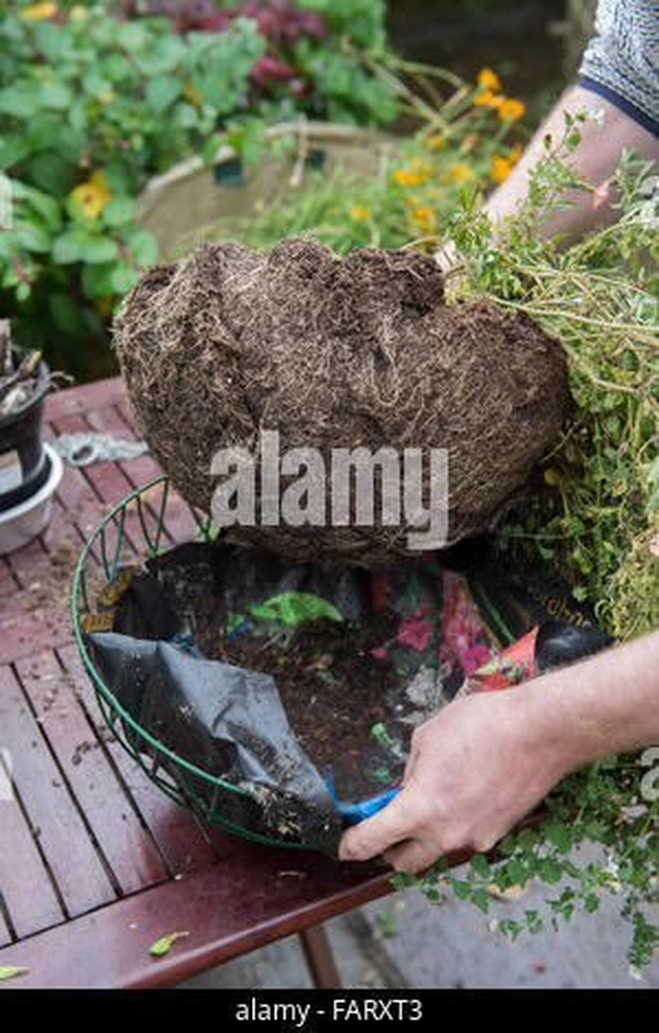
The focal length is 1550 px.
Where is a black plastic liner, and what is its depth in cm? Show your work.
Position in the image: (251, 708)
Endpoints: (115, 695), (594, 620)
Apparent size = √((594 − 115)² + (695 − 620)²) = 485 px
Physical size ≈ 33.1 cm
Depth = focal length × physical size / apparent size = 1550 × 33.1 / 485 = 105.8 cm
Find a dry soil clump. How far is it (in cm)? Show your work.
Position in the image: (339, 379)
Endpoints: (115, 335), (563, 418)
Apparent size = √((563 − 115)² + (418 − 335)²) = 456 px
Physical size ≈ 29.3 cm
Depth = focal length × physical size / apparent size = 1550 × 29.3 / 456 = 99.6 cm
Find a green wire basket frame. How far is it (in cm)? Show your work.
Position in the image: (110, 708)
Endpoints: (110, 511), (194, 814)
Apparent size = √((194 − 110)² + (814 − 511)²) = 314 px
Physical size ≈ 20.8 cm
Depth = focal length × physical size / apparent size = 1550 × 20.8 / 314 = 102.7 cm
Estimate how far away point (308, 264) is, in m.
1.011
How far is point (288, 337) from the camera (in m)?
0.990
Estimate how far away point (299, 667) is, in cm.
114.1
